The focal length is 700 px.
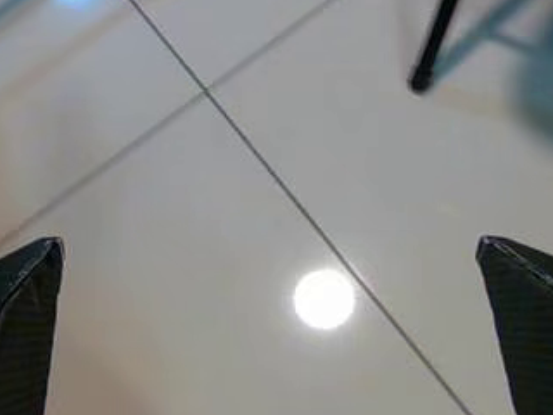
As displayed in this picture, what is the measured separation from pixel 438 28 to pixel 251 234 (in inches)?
11.57

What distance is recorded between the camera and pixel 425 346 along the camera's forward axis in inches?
28.23

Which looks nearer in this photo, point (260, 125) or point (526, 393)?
point (526, 393)

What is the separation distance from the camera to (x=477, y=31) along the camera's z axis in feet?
2.703

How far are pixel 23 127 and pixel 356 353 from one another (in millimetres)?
481

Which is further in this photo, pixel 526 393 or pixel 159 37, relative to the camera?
pixel 159 37

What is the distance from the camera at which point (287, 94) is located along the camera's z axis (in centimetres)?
82.3

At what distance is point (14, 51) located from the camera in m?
0.884

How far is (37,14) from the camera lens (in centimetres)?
89.8

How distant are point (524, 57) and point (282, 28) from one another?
27.9 cm

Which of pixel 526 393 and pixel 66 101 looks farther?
pixel 66 101

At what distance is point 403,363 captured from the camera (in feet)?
2.342

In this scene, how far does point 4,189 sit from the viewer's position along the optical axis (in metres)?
0.826

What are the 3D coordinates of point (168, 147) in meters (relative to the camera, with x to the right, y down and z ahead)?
(-0.127, -0.071, 0.820)

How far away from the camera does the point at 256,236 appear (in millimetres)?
776

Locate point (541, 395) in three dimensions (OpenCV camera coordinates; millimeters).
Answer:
(35, 24, 97)

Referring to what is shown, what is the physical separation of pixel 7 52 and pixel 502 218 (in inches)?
25.03

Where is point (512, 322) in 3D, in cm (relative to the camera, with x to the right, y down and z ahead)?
(3.4, 1.7, 10.7)

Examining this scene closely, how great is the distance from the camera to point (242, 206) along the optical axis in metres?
0.787

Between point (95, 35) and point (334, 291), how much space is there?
443 millimetres

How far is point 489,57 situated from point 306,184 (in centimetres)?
25.5
